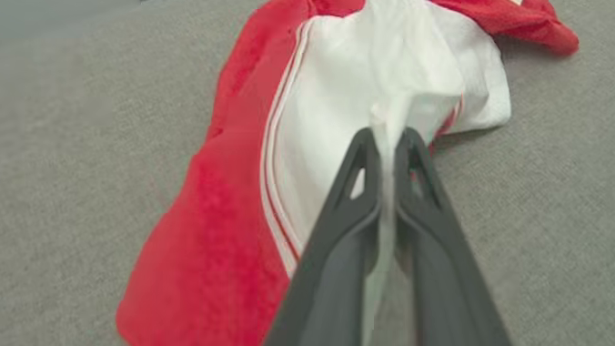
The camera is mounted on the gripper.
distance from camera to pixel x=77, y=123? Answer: Roughly 29.0 centimeters from the viewpoint.
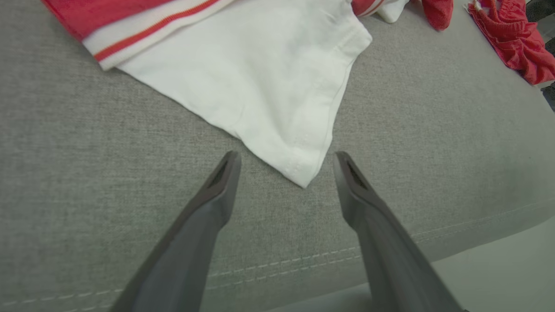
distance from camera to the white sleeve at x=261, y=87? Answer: Roughly 13.5 centimeters from the viewpoint.
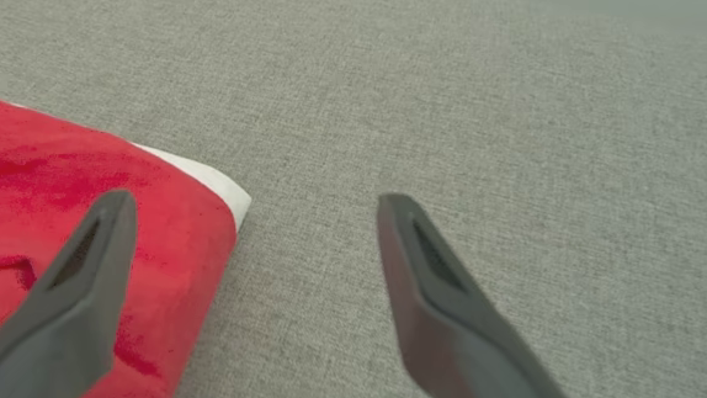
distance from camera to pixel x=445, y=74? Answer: Roughly 29.4 centimeters from the viewpoint.
